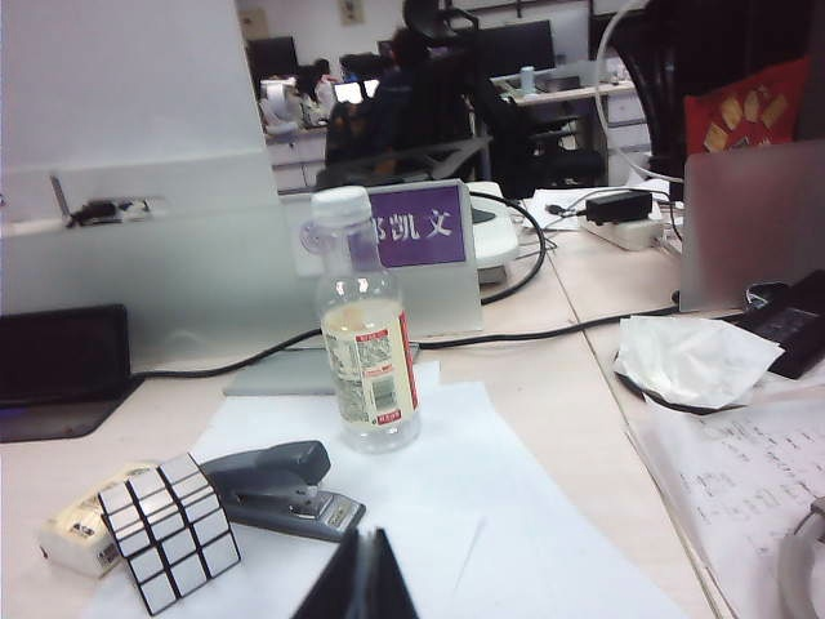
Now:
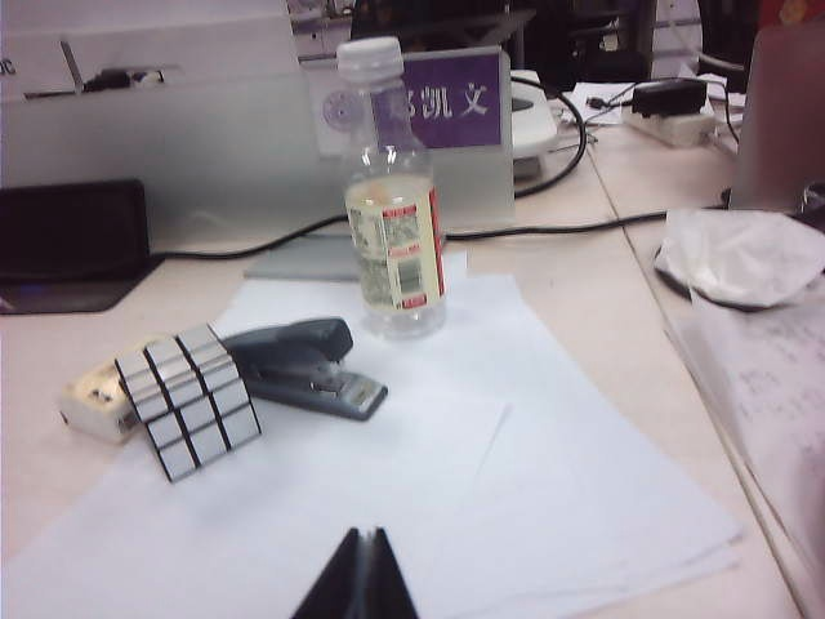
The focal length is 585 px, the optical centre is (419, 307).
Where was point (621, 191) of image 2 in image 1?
[581, 294]
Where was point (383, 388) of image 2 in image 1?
[361, 507]
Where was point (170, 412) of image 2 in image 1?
[152, 545]
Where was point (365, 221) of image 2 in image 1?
[340, 345]
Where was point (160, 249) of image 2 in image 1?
[141, 370]
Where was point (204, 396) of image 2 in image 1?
[185, 528]
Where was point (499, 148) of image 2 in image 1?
[464, 264]
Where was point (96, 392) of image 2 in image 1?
[77, 526]
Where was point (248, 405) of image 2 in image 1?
[228, 533]
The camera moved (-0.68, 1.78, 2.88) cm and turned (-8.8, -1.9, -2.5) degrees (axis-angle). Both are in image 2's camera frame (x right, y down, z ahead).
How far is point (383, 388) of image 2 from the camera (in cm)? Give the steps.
Same point in image 1: (361, 507)
Lens distortion: small
Without the rotation = (361, 507) rotated by (8.8, 1.9, 2.5) degrees = (376, 408)
Disparity in y = 408 - 388 = 20 px
Pixels from centre = 408 - 307 = 101 px
Depth = (focal length × move down - pixels from centre × move ahead) / disparity = (585 × 1.78 - 101 × 2.88) / 20 = (1041.3 - 290.88) / 20 = 750.42 / 20 = 37.5 cm
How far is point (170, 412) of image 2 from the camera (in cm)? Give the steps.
Same point in image 1: (152, 545)
Lens distortion: small
Without the rotation = (152, 545) rotated by (8.8, 1.9, 2.5) degrees = (179, 433)
Disparity in y = 433 - 412 = 21 px
Pixels from centre = 433 - 307 = 126 px
Depth = (focal length × move down - pixels from centre × move ahead) / disparity = (585 × 1.78 - 126 × 2.88) / 21 = (1041.3 - 362.88) / 21 = 678.42 / 21 = 32.3 cm
